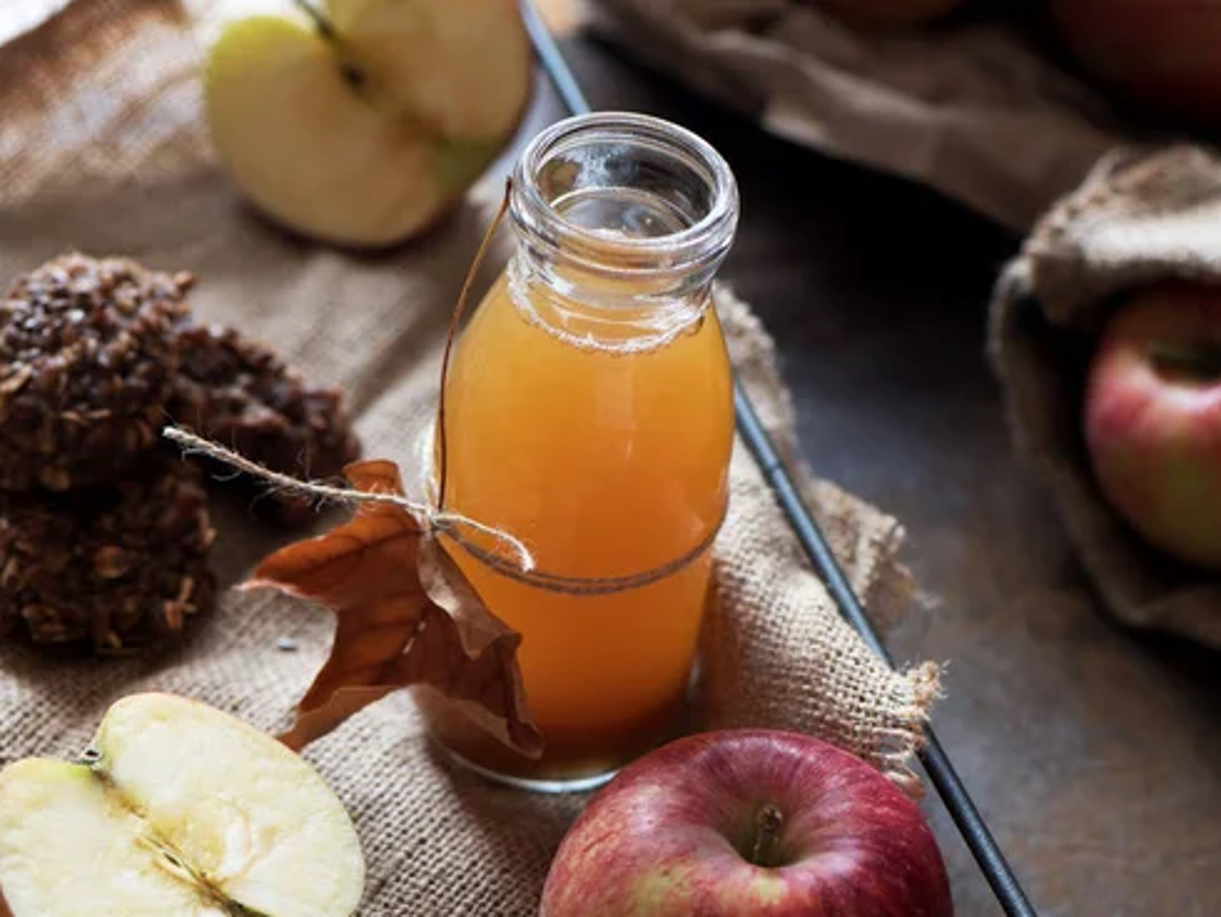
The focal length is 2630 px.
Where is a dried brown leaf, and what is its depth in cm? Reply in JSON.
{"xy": [399, 621], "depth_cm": 48.3}
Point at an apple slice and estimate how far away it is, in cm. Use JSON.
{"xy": [315, 138], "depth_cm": 60.4}
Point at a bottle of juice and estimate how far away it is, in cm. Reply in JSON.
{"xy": [594, 439], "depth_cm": 46.3}
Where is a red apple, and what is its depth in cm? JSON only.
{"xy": [1219, 427], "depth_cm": 57.0}
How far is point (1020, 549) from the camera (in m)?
0.608
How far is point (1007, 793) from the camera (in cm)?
55.3
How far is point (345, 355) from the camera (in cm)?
59.4
